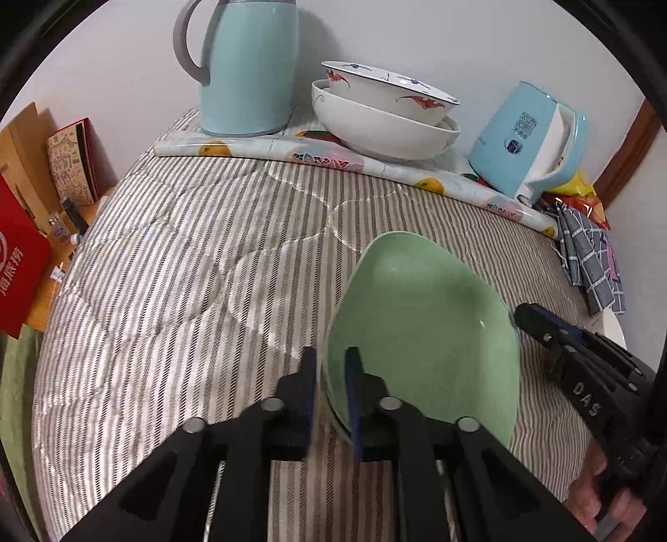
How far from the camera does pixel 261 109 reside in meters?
0.244

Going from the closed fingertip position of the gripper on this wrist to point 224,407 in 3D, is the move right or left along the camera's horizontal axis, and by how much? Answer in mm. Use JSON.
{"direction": "left", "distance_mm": 63}

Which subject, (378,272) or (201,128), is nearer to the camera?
(378,272)

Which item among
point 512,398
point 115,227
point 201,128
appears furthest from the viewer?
point 201,128

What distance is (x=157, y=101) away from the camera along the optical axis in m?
0.293

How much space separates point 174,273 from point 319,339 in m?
0.121

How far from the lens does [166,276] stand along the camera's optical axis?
16.7 cm

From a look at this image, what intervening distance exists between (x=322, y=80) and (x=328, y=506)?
0.414m

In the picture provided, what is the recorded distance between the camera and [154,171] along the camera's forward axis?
0.219 metres

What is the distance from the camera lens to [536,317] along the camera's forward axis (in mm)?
132

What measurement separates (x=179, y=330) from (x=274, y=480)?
4.50 inches

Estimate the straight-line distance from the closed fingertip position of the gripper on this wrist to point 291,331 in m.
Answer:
0.045

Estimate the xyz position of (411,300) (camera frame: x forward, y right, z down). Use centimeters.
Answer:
(16.2, 5.4, 0.7)

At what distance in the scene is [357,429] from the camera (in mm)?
70

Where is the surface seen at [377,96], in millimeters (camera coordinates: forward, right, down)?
(202, 48, -195)

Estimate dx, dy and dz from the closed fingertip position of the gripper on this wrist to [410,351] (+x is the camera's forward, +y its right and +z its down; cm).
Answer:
(1.9, 5.0, 0.3)

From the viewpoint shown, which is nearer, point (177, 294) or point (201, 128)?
point (177, 294)

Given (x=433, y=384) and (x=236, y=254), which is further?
(x=236, y=254)

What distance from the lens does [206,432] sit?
62mm

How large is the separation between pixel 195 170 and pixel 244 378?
0.722 ft

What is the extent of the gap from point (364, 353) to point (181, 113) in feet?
1.625

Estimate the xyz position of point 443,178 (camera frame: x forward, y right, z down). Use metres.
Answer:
(0.265, 0.136, -0.133)

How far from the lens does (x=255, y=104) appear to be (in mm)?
234

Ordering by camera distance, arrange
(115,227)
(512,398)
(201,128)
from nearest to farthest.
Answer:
(512,398)
(115,227)
(201,128)

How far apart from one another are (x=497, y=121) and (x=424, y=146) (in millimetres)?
194

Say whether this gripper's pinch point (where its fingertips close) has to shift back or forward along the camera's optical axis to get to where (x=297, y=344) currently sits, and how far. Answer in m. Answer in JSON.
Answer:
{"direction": "forward", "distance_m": 0.033}

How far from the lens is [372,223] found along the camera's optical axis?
0.755 ft
